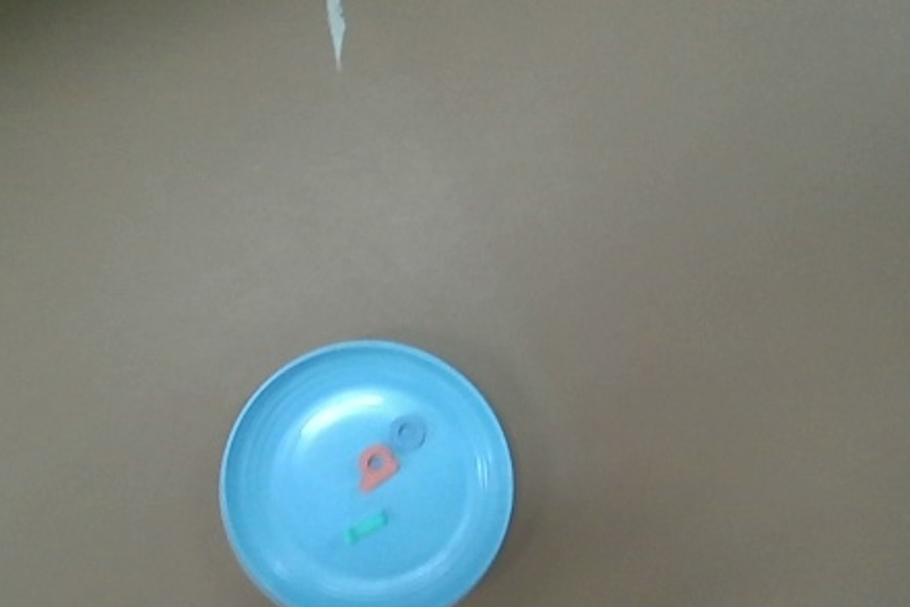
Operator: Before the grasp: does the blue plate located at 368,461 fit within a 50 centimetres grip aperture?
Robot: Yes
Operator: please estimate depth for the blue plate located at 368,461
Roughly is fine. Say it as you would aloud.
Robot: Fifty-six centimetres
